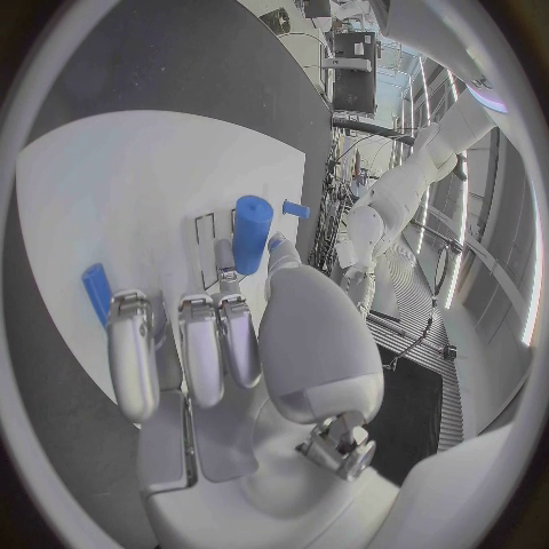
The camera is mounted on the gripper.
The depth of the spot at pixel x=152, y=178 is 0.078 m.
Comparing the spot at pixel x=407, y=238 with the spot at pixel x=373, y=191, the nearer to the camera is the spot at pixel x=373, y=191.
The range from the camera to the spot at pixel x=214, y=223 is 0.135 m.
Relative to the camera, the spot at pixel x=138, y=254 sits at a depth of 0.082 m.
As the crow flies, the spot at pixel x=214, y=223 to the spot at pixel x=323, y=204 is 0.511 m.
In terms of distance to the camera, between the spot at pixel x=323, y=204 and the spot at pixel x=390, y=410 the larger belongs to the spot at pixel x=390, y=410.
